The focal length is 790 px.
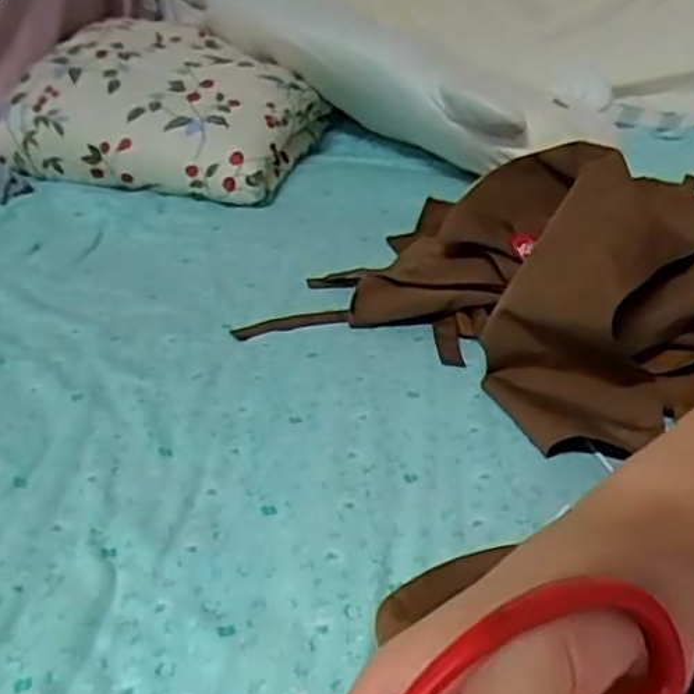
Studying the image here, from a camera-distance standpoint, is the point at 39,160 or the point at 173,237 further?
the point at 39,160

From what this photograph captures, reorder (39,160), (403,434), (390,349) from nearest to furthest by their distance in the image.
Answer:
(403,434) < (390,349) < (39,160)

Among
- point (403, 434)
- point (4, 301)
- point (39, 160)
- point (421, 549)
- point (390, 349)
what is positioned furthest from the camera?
point (39, 160)

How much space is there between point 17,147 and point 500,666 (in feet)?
4.455

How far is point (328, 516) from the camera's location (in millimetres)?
601

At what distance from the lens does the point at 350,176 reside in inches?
53.68

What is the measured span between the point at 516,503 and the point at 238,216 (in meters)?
0.732

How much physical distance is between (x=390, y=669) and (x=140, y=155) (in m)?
1.171

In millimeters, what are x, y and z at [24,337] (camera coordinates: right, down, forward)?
(-351, -10, 858)

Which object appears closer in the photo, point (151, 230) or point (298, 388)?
point (298, 388)

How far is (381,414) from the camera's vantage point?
0.719 meters

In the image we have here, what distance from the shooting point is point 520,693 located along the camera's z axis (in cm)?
18.4

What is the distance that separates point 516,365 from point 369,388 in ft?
0.468

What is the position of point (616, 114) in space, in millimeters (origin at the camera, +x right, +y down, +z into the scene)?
(523, -450, 1533)

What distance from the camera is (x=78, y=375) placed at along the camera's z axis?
0.781 metres

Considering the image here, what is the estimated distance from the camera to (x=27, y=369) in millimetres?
802

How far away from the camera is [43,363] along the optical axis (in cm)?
81.2

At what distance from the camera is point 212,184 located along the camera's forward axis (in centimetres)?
123.6

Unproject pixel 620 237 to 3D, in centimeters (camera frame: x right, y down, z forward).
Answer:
(24.2, -9.7, 69.9)

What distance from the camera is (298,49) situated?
4.718ft

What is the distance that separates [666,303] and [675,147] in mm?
871

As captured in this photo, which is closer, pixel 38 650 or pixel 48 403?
pixel 38 650

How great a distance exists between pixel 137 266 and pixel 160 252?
40 mm
